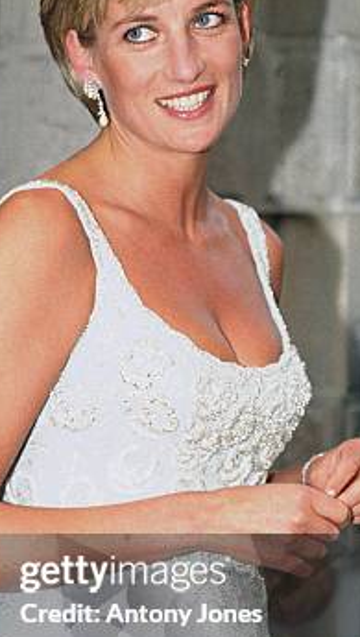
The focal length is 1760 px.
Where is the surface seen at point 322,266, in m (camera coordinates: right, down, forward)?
(0.32, -0.12, 3.95)

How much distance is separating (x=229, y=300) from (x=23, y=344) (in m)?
0.49

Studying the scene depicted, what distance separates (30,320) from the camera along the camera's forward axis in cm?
207

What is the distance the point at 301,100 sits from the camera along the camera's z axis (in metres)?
3.94

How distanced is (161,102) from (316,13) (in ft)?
5.67

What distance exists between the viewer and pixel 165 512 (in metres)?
2.08

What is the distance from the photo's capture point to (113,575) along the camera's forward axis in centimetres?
224

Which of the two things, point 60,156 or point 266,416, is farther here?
point 60,156

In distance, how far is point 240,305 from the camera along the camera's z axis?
2.49m

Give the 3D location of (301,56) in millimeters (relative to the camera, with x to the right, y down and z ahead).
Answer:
(269, -578, 3927)

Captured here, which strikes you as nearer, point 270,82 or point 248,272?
point 248,272

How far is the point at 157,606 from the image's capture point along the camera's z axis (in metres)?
2.35

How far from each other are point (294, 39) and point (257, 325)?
62.4 inches

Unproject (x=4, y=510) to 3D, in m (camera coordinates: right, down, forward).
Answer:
(-0.20, 0.22, 2.04)

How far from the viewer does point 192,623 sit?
7.74ft

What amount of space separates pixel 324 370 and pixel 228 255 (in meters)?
1.39

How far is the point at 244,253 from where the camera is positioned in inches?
104

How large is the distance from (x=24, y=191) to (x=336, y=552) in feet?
6.53

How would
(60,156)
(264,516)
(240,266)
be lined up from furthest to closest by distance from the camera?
(60,156)
(240,266)
(264,516)

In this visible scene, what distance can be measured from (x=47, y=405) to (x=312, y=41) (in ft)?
6.30

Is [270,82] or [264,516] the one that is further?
[270,82]

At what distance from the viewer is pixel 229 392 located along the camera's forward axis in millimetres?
2283

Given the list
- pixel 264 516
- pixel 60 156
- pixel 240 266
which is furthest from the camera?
pixel 60 156
